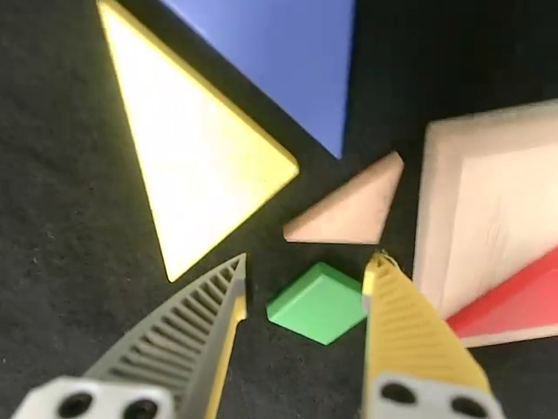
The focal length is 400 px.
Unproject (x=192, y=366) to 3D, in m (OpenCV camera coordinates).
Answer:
(-0.016, 0.033, 0.082)

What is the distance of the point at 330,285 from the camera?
15.8 centimetres

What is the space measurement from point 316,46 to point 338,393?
0.623 feet

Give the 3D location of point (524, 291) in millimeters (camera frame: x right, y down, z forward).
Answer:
(105, 36, 163)

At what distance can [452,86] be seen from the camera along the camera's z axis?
11.5 cm

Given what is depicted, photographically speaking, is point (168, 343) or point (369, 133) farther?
point (369, 133)

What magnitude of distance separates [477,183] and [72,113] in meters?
0.129

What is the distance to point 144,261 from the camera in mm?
148

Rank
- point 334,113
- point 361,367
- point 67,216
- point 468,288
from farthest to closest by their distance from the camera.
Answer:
point 361,367 → point 468,288 → point 67,216 → point 334,113

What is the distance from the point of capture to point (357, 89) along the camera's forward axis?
0.115m

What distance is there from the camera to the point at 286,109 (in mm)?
112

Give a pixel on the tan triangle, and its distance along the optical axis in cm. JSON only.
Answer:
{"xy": [349, 210], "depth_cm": 13.5}

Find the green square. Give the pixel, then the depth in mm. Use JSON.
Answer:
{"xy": [318, 302], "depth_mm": 164}

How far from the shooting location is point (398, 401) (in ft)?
0.242

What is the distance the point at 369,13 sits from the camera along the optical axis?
0.339 ft

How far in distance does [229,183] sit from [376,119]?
5.0cm

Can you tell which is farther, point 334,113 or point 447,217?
point 447,217

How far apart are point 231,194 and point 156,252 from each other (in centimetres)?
4.0

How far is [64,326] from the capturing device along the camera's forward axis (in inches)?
6.67
